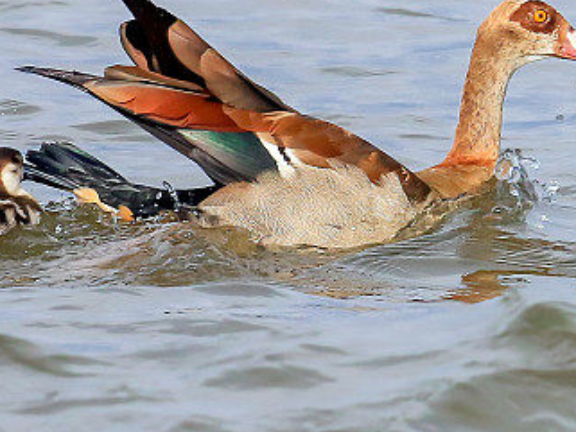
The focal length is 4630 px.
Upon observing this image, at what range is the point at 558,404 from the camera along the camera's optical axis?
15.1 metres

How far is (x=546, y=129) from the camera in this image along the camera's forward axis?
25106 millimetres

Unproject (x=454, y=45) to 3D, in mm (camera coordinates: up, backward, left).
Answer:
(1030, -27944, -1008)

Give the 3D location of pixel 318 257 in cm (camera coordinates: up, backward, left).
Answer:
(-17, -1941, -13)

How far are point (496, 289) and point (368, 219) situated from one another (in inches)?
64.9

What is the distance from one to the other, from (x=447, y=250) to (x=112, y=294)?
2471mm

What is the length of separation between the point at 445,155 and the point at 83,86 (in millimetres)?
5687

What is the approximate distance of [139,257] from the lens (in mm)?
18911

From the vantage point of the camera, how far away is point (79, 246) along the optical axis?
19.6 metres

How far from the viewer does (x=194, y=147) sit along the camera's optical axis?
63.7ft

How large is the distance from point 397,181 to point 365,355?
3.86m

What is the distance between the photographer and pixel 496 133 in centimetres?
2192

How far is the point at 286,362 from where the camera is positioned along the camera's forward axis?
15.8 metres

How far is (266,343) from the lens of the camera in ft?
53.4

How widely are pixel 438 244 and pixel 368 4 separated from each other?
9401mm

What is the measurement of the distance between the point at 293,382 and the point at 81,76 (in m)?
3.62

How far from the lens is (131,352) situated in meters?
16.2

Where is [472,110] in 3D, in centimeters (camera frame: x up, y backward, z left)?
(50, -2186, -87)
